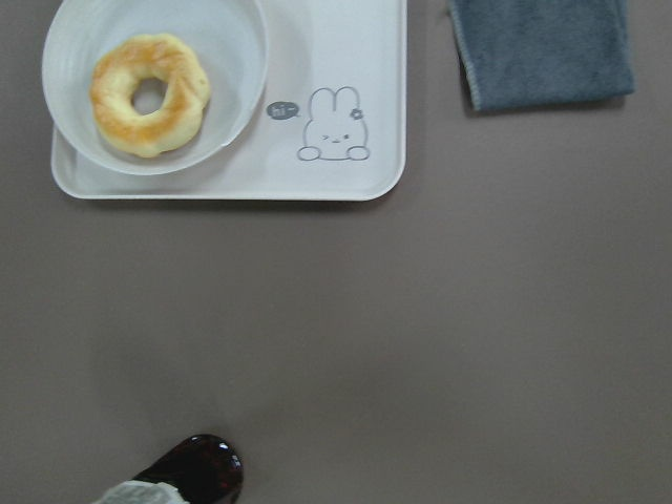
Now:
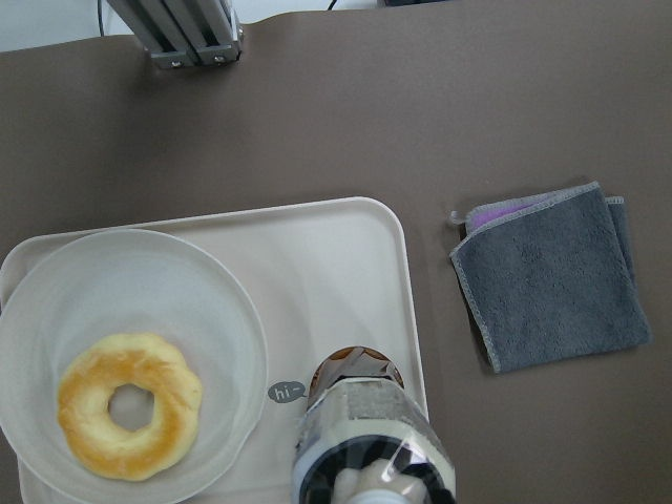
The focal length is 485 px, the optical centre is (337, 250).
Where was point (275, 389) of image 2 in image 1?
[273, 107]
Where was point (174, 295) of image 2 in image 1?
[201, 18]
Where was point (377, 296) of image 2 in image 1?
[376, 35]
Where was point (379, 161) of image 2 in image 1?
out of view
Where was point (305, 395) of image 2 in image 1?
[297, 115]
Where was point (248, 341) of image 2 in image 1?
[255, 59]
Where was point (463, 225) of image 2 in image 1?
out of view
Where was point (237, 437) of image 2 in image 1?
[233, 134]
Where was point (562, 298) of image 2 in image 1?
[550, 47]
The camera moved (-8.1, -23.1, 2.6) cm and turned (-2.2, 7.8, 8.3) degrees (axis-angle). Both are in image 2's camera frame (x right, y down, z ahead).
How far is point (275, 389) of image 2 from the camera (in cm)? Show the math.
Match in image 1: (273, 107)
Lens distortion: small
Corrected for the turn = (273, 107) rotated by (2.2, -7.8, -8.3) degrees = (181, 98)
Shift in y = 98 - 389 = -291 px
Pixels from centre = 98 - 250 = -152 px
Depth = (focal length × move down - pixels from centre × move ahead) / shift = (485 × (-23.1) - (-152) × 2.6) / (-291) = (-11203.5 - (-395.2)) / (-291) = -10808.3 / (-291) = 37.1 cm
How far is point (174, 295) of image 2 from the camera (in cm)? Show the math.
Match in image 1: (201, 18)
Lens distortion: small
Corrected for the turn = (201, 18) rotated by (2.2, -7.8, -8.3) degrees = (86, 10)
Shift in y = 10 - 295 = -285 px
Pixels from centre = 10 - 250 = -240 px
Depth = (focal length × move down - pixels from centre × move ahead) / shift = (485 × (-23.1) - (-240) × 2.6) / (-285) = (-11203.5 - (-624)) / (-285) = -10579.5 / (-285) = 37.1 cm
